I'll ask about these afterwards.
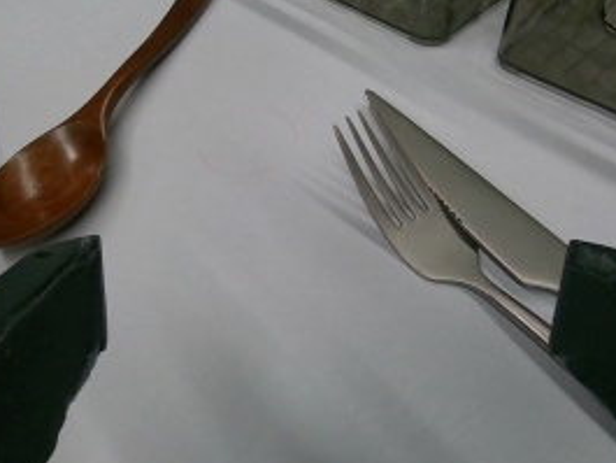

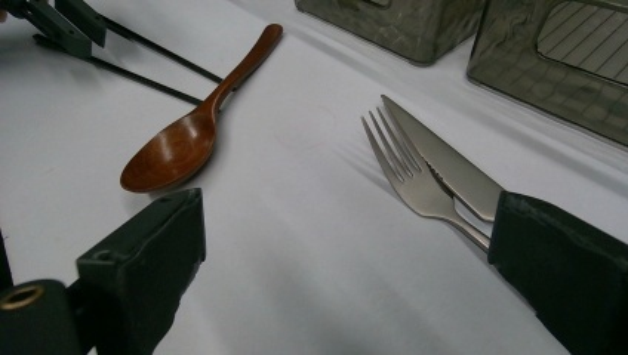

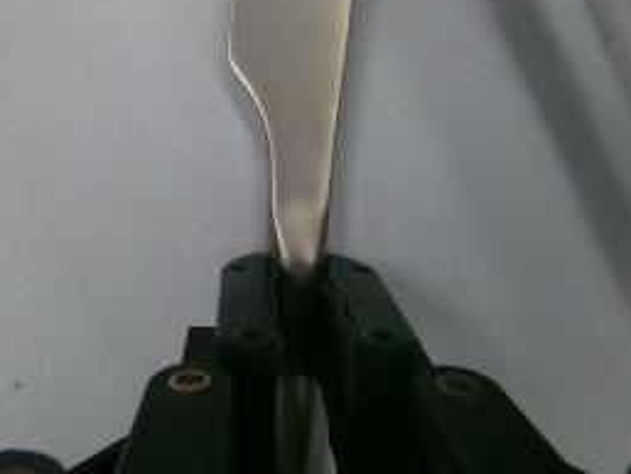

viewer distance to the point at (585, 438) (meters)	0.122
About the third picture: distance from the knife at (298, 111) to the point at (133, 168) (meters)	0.035
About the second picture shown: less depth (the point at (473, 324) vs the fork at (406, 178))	point at (473, 324)
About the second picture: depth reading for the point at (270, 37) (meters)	0.260
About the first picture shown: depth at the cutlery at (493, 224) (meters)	0.170
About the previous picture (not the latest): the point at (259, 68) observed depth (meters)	0.245
